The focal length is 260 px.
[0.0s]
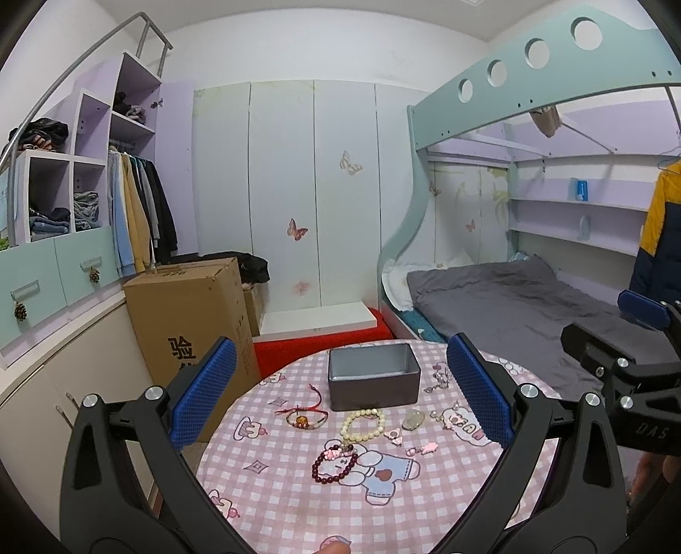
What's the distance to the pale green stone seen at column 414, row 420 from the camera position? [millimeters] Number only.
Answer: 332
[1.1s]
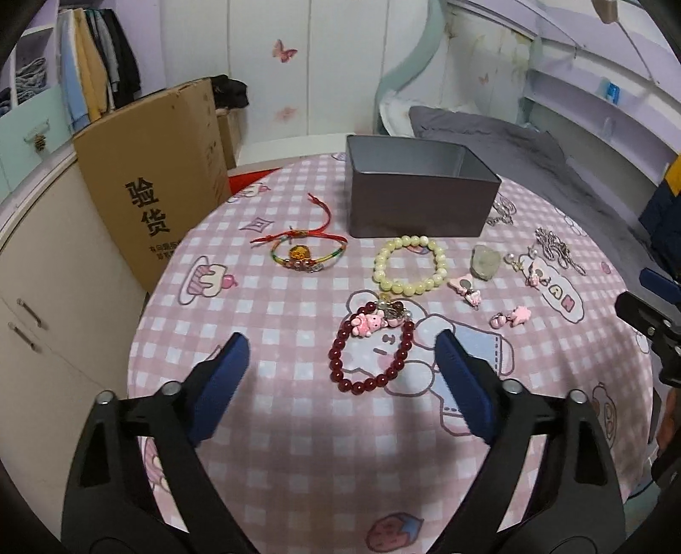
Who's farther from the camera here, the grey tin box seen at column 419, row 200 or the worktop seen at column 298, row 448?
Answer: grey tin box
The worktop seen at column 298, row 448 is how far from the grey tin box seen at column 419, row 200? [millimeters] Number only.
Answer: 206
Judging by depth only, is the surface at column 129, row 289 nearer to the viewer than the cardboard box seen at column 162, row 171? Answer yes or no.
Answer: No
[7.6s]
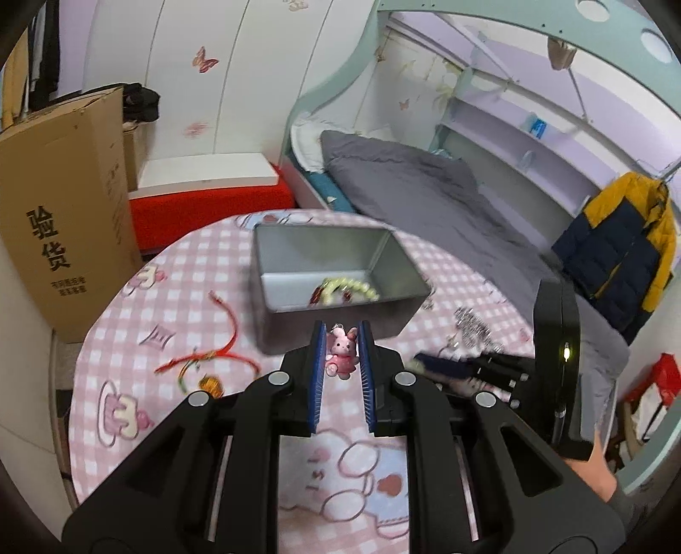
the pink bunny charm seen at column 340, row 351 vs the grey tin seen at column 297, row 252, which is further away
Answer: grey tin
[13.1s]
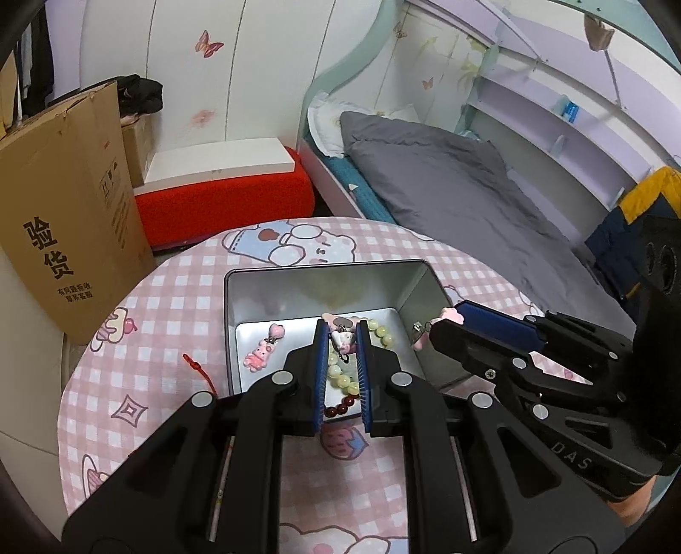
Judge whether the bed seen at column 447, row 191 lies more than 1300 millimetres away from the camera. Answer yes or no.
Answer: No
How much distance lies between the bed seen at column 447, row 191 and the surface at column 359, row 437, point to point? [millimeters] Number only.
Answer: 923
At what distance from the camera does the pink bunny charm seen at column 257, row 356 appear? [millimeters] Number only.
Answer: 173
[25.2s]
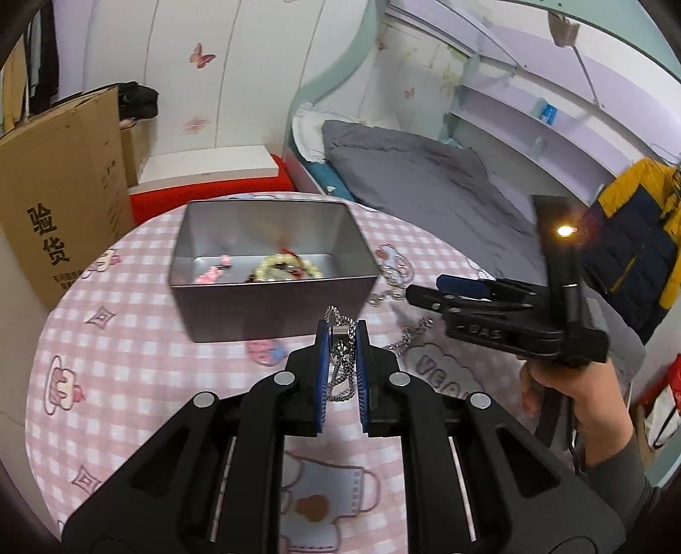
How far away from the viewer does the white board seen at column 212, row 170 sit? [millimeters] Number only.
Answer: 975
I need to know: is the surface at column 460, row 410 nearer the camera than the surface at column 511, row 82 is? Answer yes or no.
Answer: Yes
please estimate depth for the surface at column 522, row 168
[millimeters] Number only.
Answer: 1275
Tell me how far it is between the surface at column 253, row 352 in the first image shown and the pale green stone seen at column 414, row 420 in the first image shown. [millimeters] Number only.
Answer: 1003
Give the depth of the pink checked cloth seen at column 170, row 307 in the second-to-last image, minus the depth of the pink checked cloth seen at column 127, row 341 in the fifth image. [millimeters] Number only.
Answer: 34
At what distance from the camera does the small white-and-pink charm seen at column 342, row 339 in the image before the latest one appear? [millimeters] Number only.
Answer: 124
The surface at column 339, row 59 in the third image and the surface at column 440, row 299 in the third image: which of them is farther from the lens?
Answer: surface at column 339, row 59 in the third image
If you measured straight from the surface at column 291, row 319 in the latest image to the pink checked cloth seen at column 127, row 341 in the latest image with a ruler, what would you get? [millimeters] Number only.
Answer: 140
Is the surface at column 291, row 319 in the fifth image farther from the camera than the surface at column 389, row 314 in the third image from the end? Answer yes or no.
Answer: No
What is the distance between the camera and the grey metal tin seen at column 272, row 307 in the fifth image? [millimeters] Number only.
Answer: 168
